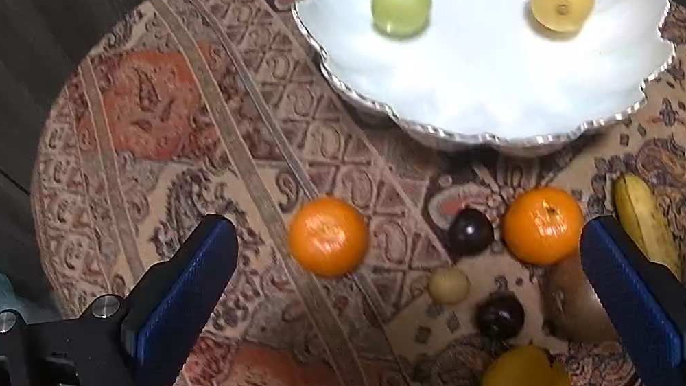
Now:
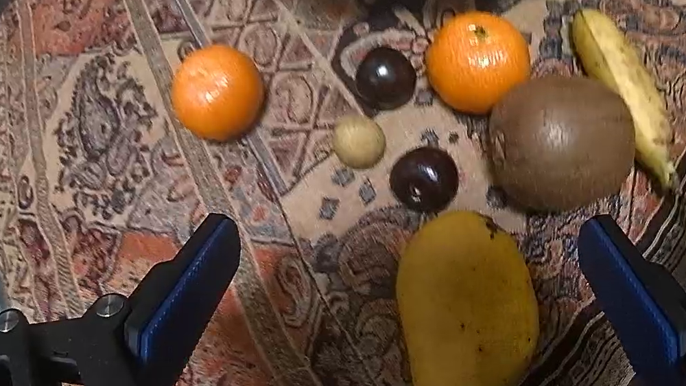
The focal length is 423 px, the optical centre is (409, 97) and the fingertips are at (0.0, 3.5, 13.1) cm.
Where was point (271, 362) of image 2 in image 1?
out of view
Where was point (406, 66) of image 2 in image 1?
[486, 224]
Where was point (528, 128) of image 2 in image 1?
[583, 295]
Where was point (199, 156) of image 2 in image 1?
[309, 286]
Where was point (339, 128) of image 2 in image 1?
[437, 277]
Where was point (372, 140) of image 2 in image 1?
[463, 289]
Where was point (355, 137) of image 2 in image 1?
[451, 288]
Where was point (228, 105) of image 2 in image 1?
[343, 254]
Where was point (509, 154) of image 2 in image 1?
[567, 309]
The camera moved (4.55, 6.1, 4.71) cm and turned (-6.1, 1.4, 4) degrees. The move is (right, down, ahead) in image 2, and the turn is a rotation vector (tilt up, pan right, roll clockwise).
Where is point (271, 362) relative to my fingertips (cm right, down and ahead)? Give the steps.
In image 1: out of view, so can't triangulate
Depth ≈ 14.0 cm
Right of the camera ≈ -5.5 cm
Down from the camera ≈ 10.7 cm
From the fingertips = (right, down, depth) - fingertips = (-5.5, 10.7, 14.0) - (0.0, 3.5, 13.1) = (-5.5, 7.2, 0.9) cm
Between the fingers? no
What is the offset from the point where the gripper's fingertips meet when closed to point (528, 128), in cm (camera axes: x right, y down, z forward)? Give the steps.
In image 1: (583, 295)
Lens distortion: too large to triangulate
Depth ≈ 14.7 cm
Right of the camera ≈ 4.3 cm
Down from the camera ≈ 1.1 cm
From the fingertips = (right, down, depth) - fingertips = (4.3, 1.1, 14.7) - (0.0, 3.5, 13.1) = (4.3, -2.4, 1.6) cm
Between the fingers? no
